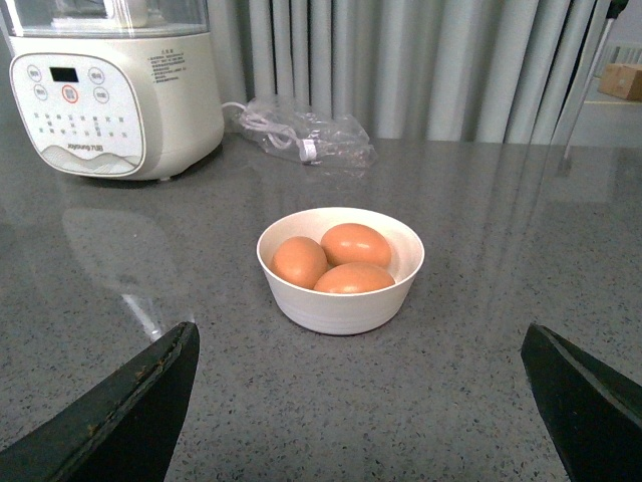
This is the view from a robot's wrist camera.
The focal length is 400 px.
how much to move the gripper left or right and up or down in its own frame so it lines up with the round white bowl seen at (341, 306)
Right 0.4 centimeters, down 8.5 centimeters.

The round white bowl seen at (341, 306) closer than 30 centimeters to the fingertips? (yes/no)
Yes.

